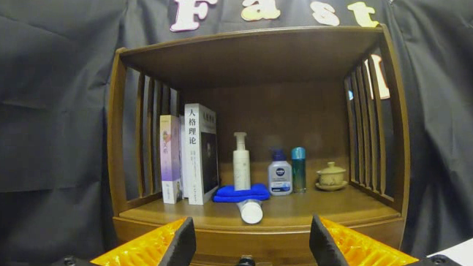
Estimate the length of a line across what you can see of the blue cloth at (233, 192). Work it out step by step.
Actual size ~ 12.9 cm
Edge pixels: (215, 194), (268, 191)
Apparent size = sqrt((268 - 215)**2 + (194 - 191)**2) = 53 px
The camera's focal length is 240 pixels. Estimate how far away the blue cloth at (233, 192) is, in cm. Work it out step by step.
Depth = focal length * actual size / apparent size = 240 * 12.9 / 53 = 58.4 cm
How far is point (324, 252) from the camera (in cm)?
10.7
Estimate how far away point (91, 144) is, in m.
0.860
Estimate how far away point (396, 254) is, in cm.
8.4
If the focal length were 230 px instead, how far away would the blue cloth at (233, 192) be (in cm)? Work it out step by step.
Depth = focal length * actual size / apparent size = 230 * 12.9 / 53 = 56.0 cm
